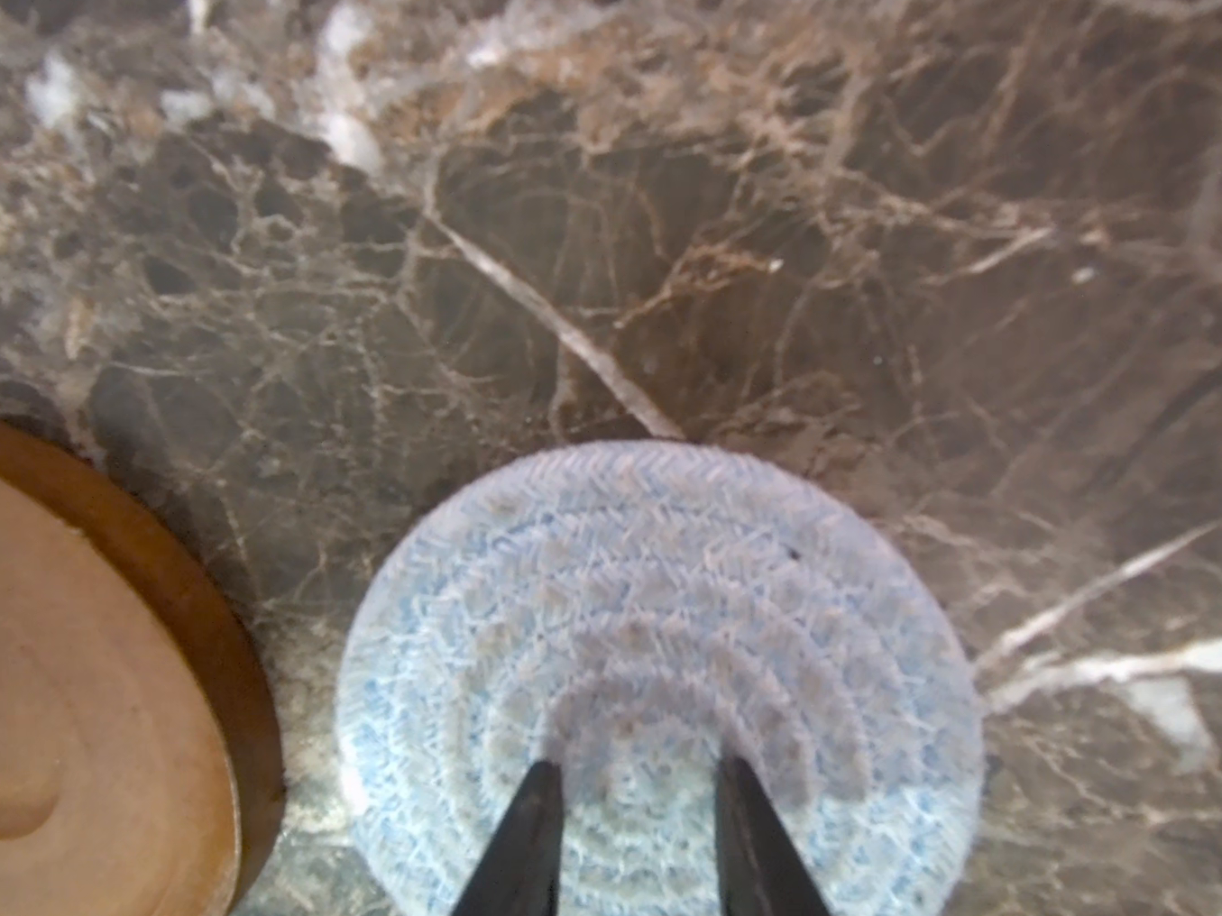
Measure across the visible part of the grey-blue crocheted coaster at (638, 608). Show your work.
Physical size ≈ 10.0 cm
Opposite edges: (336, 715), (978, 715)
Size in the image = 978 - 336 = 642 px
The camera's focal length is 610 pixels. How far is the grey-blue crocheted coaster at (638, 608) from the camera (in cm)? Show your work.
Depth = focal length * physical size / size in the image = 610 * 10.0 / 642 = 9.5 cm
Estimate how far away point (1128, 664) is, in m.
0.093
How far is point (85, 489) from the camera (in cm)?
9.5
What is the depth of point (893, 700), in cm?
9.0
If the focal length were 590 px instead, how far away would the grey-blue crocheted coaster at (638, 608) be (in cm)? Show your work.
Depth = focal length * physical size / size in the image = 590 * 10.0 / 642 = 9.2 cm
